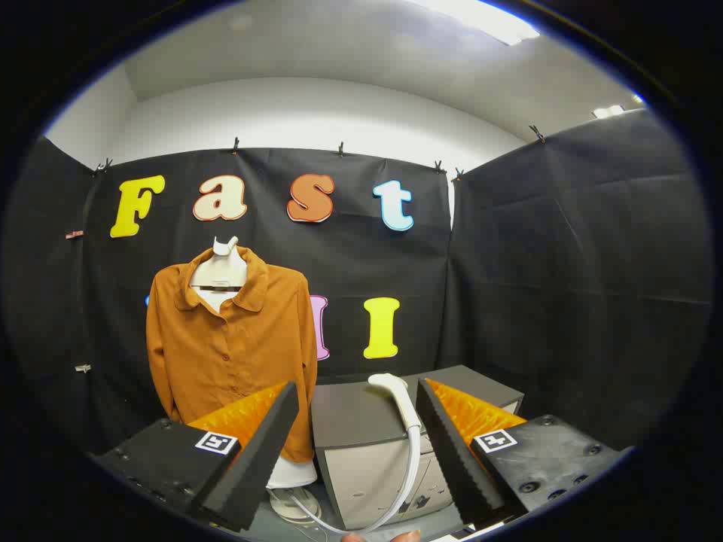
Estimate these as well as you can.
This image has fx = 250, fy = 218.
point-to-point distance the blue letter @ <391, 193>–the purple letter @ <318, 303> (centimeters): 65.8
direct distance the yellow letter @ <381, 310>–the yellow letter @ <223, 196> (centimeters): 87.7
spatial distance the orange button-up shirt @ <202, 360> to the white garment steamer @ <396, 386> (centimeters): 48.4
